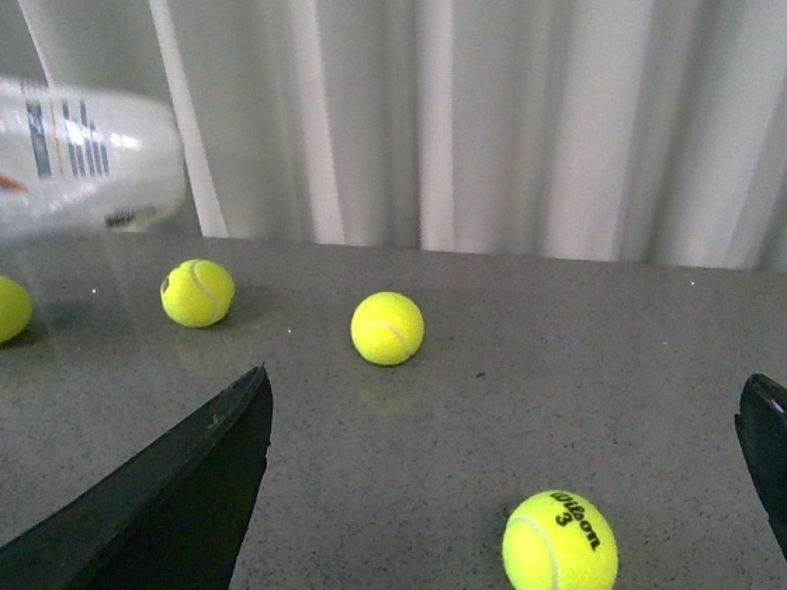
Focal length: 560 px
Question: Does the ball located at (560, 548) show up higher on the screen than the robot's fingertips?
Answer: No

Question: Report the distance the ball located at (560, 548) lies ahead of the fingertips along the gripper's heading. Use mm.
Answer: About 112 mm

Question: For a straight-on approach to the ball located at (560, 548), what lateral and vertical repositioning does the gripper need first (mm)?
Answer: Right: 53 mm; down: 223 mm

